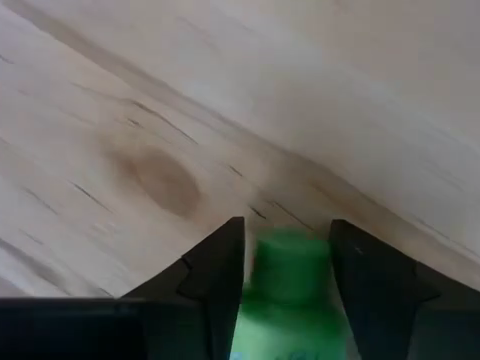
Please report the distance between the fingertips and the green bottle @ (x=290, y=323). (in inches) Tell me briefly. 1 inch, roughly.
